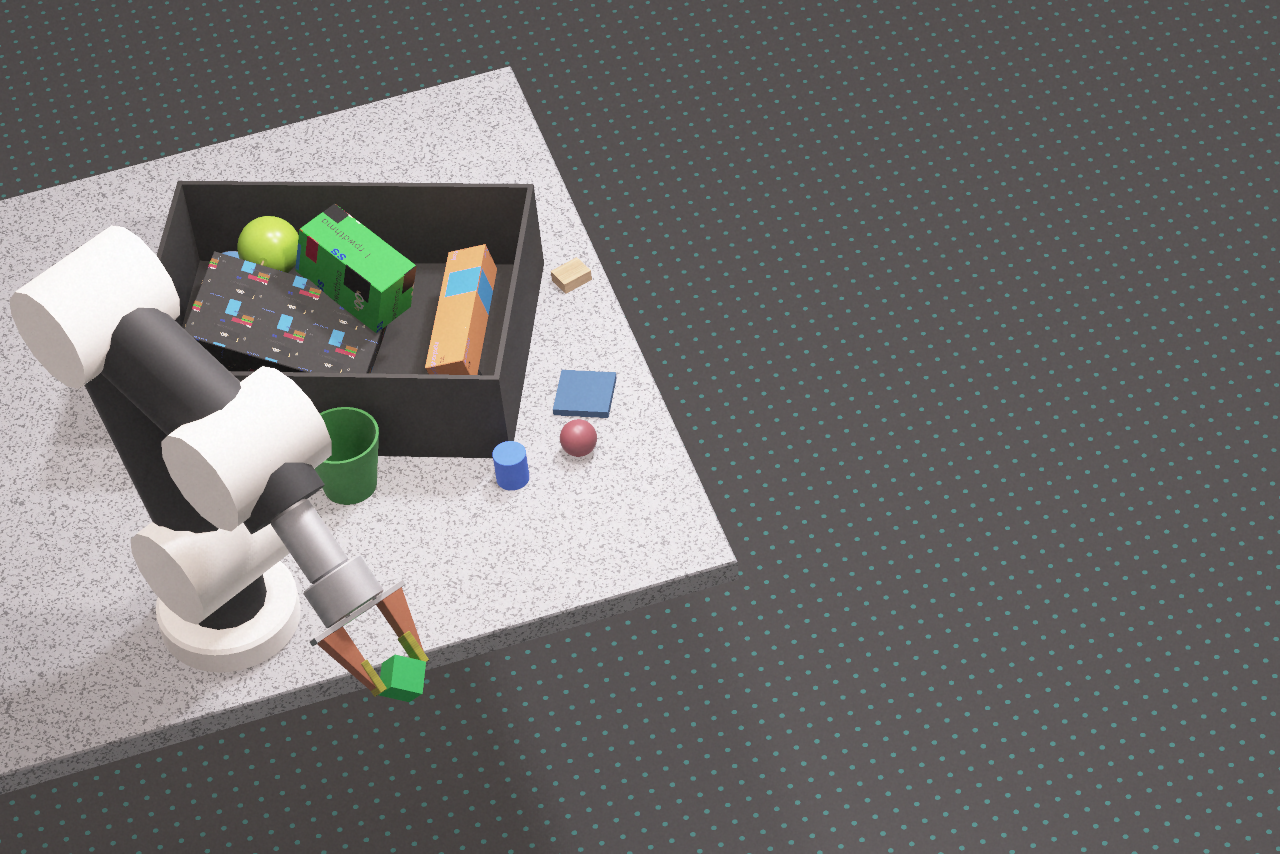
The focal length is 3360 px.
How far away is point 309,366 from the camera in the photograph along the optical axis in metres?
3.585

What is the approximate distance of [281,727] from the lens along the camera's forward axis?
4277mm

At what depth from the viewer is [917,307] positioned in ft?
15.460

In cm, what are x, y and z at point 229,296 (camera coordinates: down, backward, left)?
(-14.0, -361.4, 44.2)

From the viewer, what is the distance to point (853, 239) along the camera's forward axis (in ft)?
15.807

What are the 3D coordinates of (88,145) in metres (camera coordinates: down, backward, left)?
(-0.427, -5.091, 0.836)

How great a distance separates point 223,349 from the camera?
3584mm

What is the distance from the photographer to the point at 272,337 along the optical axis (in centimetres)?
359.6

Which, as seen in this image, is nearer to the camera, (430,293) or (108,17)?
(430,293)

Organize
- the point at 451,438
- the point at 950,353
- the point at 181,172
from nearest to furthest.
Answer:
the point at 451,438, the point at 181,172, the point at 950,353

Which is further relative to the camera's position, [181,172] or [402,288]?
[181,172]

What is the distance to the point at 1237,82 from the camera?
196.36 inches

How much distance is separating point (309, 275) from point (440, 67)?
1.568m

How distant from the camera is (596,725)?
4239mm

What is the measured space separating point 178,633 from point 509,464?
389mm

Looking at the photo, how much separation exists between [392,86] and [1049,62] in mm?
998

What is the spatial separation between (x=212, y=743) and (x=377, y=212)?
874 mm
